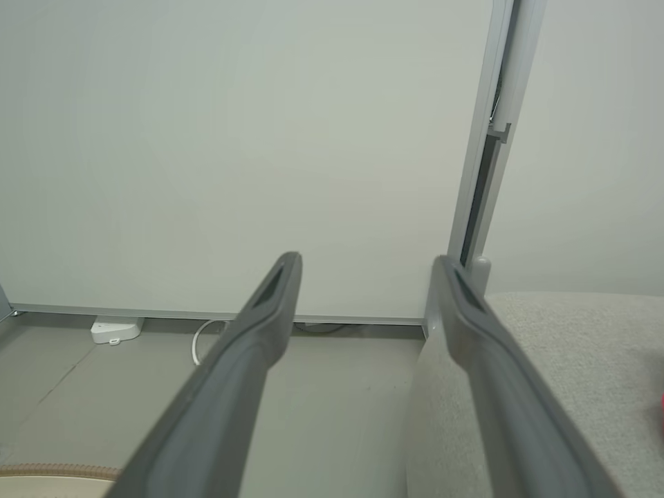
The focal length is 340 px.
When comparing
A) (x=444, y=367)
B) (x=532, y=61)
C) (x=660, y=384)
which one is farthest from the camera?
(x=532, y=61)

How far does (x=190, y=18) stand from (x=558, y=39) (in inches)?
21.76

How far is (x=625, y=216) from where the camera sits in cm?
58.3

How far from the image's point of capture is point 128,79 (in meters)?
0.556

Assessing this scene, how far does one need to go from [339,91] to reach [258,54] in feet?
0.433

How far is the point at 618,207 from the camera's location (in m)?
0.577

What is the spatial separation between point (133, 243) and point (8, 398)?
365 mm

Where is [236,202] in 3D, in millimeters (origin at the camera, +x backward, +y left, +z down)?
(-640, 173, -85)

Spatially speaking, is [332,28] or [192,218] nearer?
[332,28]

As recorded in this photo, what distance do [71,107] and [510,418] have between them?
0.745 meters

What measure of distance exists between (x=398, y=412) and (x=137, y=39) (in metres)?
0.758

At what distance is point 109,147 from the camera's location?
2.002 ft

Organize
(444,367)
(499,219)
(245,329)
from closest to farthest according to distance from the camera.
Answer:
1. (245,329)
2. (444,367)
3. (499,219)

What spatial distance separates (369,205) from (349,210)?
1.48 inches

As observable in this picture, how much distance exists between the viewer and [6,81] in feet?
1.873

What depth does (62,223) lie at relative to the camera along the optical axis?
688 mm

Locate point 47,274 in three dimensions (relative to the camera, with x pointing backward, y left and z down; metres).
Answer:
(-0.748, 0.588, 0.052)

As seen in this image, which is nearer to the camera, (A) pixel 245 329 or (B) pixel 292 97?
(A) pixel 245 329

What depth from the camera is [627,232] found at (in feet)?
1.960

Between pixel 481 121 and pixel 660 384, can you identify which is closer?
pixel 660 384

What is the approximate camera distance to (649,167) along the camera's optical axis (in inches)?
21.04

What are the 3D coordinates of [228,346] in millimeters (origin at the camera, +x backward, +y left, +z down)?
(-75, 22, 21)

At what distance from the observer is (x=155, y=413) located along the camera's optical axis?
0.634 meters
